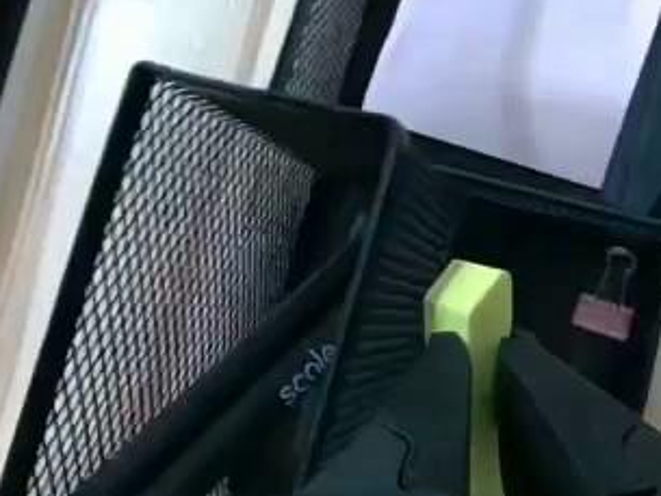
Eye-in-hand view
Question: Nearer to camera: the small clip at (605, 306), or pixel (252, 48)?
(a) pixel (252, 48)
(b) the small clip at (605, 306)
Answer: b

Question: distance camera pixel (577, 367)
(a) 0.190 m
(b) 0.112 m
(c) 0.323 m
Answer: a

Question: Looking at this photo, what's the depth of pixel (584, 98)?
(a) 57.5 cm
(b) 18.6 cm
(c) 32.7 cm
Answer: b

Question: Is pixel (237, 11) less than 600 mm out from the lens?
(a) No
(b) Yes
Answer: b

